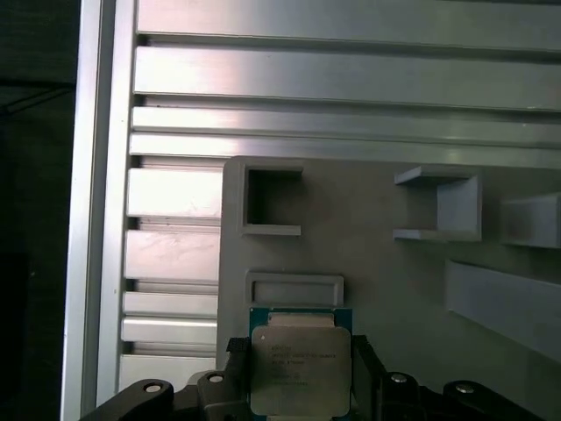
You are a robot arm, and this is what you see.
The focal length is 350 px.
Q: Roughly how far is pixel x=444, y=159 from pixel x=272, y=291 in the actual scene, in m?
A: Approx. 0.140 metres.
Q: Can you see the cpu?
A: Yes.
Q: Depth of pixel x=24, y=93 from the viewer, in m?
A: Approx. 0.995 metres.
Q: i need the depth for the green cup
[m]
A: Green cup not visible.
